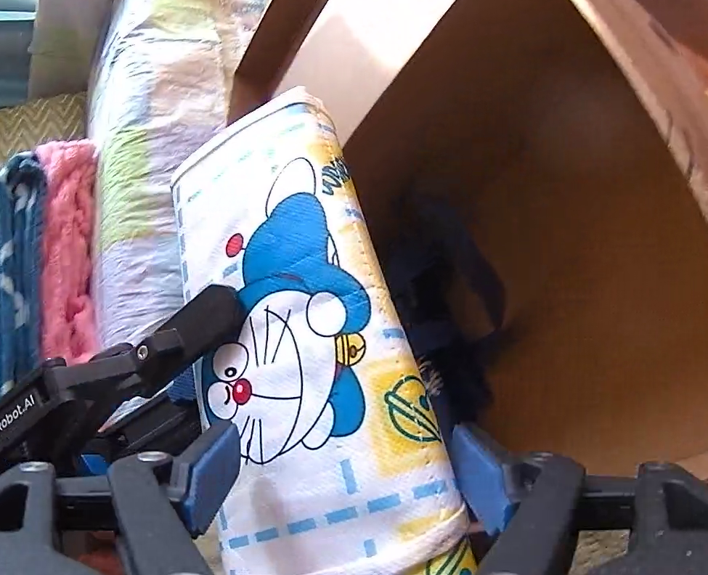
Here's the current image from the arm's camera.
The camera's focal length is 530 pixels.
1. Estimate the camera's range to the surface at [420, 237].
approx. 0.391m
2. what depth is the surface at [236, 139] at
approx. 0.231m
3. How far from the surface at [420, 237] is the surface at [143, 274]?
approx. 0.332m
4. How much distance lies between the surface at [33, 199] and the surface at [236, 139], point to point?
approx. 0.479m
5. Need depth of the surface at [168, 86] from the camera.
approx. 0.701m
